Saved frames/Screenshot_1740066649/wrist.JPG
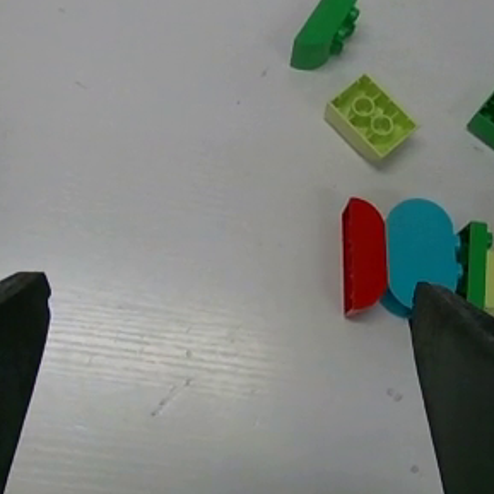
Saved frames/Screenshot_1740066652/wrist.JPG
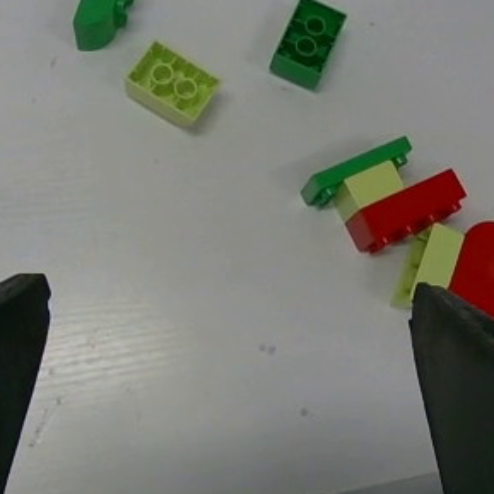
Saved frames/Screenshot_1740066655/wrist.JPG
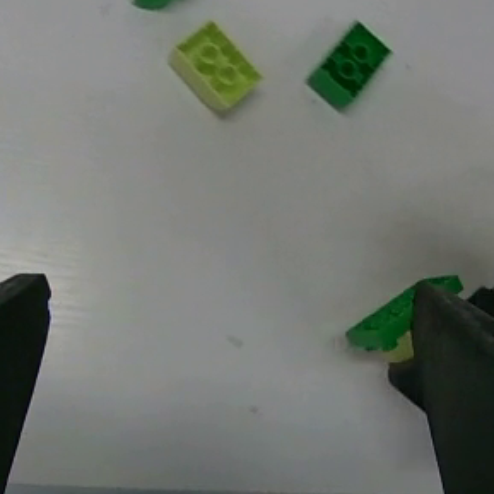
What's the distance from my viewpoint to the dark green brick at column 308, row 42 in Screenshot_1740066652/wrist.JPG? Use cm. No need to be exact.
around 41 centimeters
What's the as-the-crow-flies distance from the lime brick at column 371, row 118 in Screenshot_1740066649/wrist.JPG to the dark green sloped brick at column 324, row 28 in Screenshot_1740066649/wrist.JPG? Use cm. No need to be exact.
around 6 centimeters
